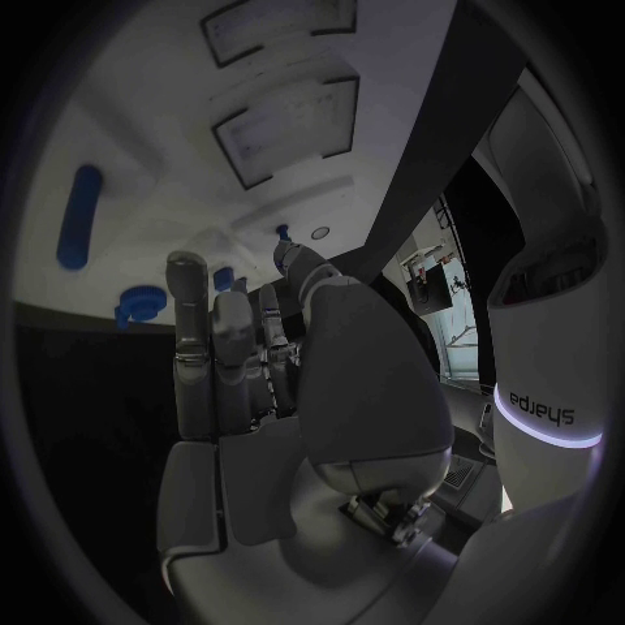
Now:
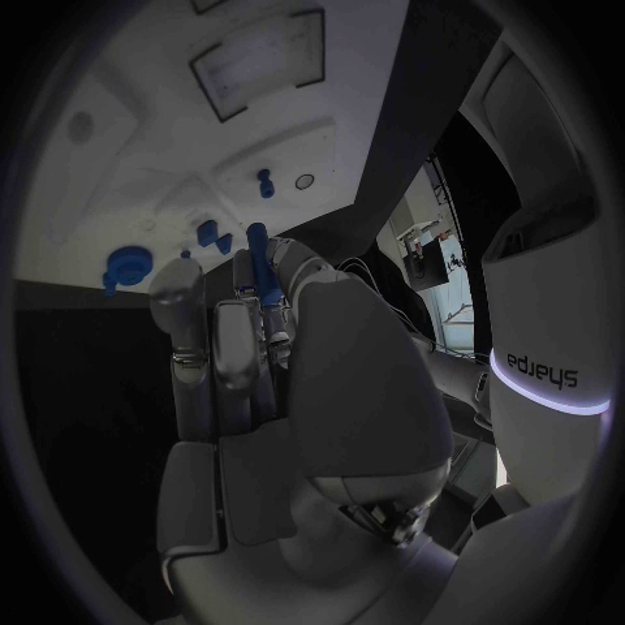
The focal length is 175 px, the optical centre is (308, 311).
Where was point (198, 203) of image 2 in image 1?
[216, 253]
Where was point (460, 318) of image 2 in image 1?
[464, 340]
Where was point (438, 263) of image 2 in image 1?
[441, 287]
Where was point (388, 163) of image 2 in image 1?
[399, 210]
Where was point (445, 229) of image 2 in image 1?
[448, 253]
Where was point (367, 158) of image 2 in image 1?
[380, 208]
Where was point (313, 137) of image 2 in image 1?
[332, 196]
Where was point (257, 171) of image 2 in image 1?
[276, 226]
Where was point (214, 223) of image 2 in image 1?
[230, 269]
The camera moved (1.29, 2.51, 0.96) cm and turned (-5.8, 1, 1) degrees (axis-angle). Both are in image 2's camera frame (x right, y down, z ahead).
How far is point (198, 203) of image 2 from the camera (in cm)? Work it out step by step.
Match in image 1: (216, 253)
Lens distortion: too large to triangulate
Estimated depth ≈ 14.3 cm
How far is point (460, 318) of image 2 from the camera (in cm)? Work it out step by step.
Match in image 1: (464, 340)
Lens distortion: too large to triangulate
Estimated depth ≈ 301.6 cm
